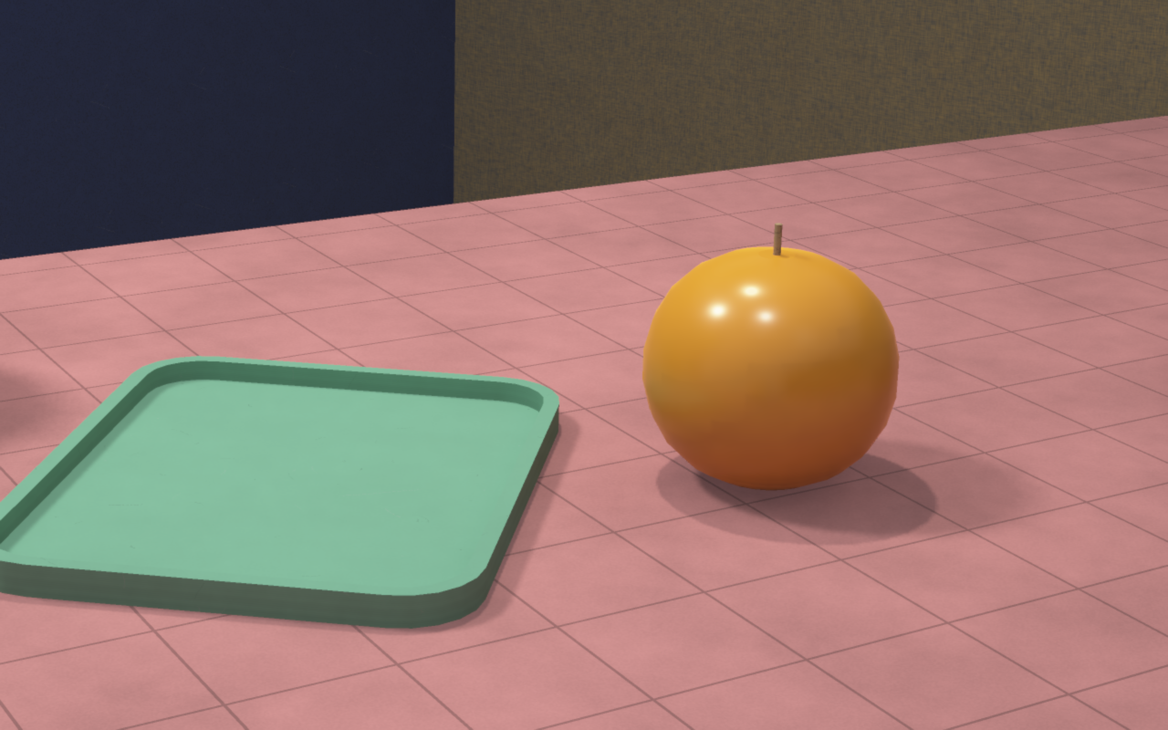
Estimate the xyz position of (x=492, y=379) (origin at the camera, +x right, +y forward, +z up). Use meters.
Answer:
(-0.033, 0.807, -0.005)

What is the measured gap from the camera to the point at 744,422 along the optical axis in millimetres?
702

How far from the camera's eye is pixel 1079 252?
1026 mm

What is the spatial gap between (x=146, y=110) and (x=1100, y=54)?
1.456 m

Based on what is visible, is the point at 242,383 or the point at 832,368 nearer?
the point at 832,368

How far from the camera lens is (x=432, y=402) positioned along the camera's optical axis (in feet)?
2.633

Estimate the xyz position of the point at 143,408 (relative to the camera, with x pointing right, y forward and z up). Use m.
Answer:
(-0.155, 0.789, -0.015)

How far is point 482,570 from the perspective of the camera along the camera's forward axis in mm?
648

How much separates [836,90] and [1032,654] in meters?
2.977

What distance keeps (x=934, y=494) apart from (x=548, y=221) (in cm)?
35.5

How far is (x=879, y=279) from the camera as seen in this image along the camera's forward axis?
976 mm

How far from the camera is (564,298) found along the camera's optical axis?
0.936m

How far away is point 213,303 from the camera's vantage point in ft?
3.009

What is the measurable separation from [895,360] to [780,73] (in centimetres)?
292.9

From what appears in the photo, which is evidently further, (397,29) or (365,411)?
(397,29)

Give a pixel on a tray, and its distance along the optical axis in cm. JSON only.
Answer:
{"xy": [284, 493], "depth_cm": 71.8}

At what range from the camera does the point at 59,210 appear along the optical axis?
3.420 m

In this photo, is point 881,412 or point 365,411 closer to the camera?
point 881,412
